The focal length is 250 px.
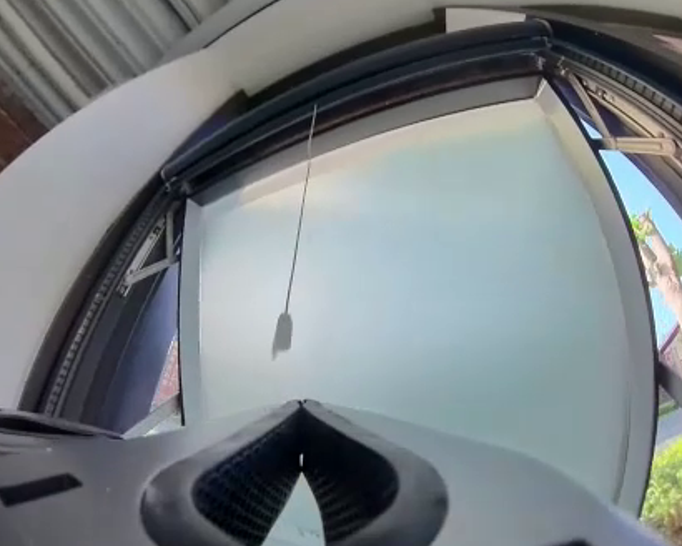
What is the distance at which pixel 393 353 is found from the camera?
36.1 cm

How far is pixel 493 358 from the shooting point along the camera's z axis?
31.5cm

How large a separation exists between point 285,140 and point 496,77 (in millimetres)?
391

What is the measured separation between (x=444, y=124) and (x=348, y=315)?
378 millimetres

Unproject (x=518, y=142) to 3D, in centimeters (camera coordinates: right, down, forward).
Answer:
(30.2, -21.6, 36.1)

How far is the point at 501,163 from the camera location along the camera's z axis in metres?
0.366

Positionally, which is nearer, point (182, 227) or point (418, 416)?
point (418, 416)

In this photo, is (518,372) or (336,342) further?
(336,342)

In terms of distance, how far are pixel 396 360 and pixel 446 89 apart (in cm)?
44.3

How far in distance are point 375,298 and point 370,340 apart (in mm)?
64

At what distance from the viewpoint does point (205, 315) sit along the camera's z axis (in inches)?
19.83

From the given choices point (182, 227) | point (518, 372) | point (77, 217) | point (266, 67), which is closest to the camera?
point (518, 372)

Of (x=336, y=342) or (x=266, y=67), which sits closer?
(x=336, y=342)

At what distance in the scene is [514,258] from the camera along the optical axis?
33.4 centimetres

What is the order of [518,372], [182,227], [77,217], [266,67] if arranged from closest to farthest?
[518,372] < [77,217] < [182,227] < [266,67]

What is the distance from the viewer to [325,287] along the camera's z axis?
0.422 meters

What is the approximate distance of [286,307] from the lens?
1.436 ft

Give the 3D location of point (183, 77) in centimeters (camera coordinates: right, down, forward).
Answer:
(-53.2, -70.6, 65.6)

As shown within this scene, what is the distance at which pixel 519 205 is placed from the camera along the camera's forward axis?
34.5 cm

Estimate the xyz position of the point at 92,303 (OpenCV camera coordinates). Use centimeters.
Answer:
(-42.0, 5.2, 30.6)

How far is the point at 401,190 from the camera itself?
1.359 feet

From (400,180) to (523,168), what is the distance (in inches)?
8.01

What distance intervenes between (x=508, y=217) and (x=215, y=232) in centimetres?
58.4
